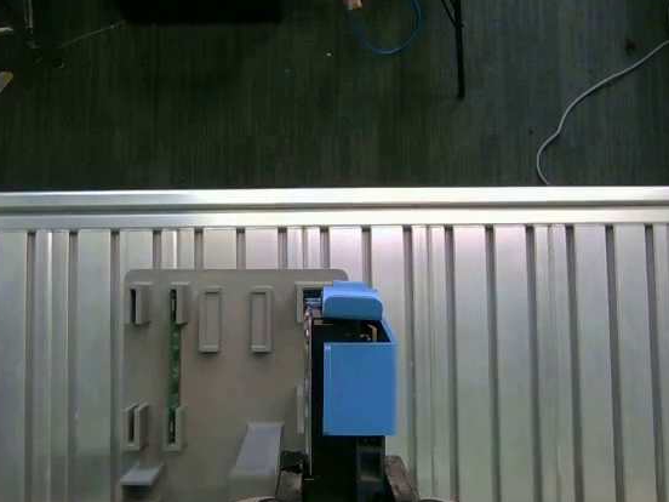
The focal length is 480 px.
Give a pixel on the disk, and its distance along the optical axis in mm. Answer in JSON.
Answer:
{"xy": [358, 384], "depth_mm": 124}

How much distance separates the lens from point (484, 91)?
1335mm

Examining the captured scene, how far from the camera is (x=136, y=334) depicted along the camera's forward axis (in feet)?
1.40

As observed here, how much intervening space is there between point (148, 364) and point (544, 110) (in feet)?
4.20

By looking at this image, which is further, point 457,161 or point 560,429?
point 457,161

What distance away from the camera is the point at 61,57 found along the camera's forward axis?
1.25 m

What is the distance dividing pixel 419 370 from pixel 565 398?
14.3 cm

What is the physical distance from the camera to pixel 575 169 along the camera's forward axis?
1.34m

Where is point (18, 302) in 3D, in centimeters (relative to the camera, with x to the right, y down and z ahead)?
(-29.5, 4.8, 43.0)

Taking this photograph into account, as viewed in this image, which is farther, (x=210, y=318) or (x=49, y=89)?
(x=49, y=89)

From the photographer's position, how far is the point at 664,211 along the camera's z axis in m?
0.48

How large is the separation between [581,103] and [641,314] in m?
1.07

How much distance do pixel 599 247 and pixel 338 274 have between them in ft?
0.84

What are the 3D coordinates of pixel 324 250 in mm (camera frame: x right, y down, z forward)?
(-10, 0, 457)

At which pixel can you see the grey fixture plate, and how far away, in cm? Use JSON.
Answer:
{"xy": [224, 384], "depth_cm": 42.8}

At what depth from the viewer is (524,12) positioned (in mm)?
1362

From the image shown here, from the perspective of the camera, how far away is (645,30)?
138.9 cm

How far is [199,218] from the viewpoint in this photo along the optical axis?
0.45m

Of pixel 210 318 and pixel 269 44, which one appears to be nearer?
pixel 210 318
